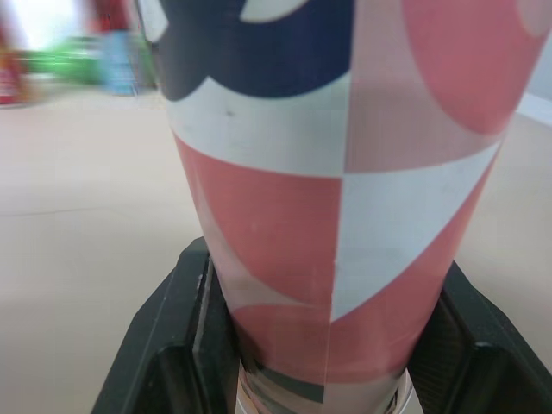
Question: How far does the spot at pixel [446, 398] lie from the point of view of this shot? Reply in plain English.
Answer: Measured from the camera, the spot at pixel [446, 398] is 6.1 centimetres away.

Question: Tell me the distance from the viewpoint to the spot at pixel [485, 304]. Reply in plain English.
Answer: The image puts the spot at pixel [485, 304] at a depth of 6.2 centimetres.

Question: need distance the spot at pixel [258, 378] to the spot at pixel [213, 266]
Reply in plain English.
Answer: The direct distance between the spot at pixel [258, 378] and the spot at pixel [213, 266] works out to 2.4 centimetres.

Question: closest to cam between the spot at pixel [500, 67] and the spot at pixel [417, 335]? Reply in plain English.
Answer: When the spot at pixel [500, 67] and the spot at pixel [417, 335] are compared by distance to the camera, the closer is the spot at pixel [500, 67].

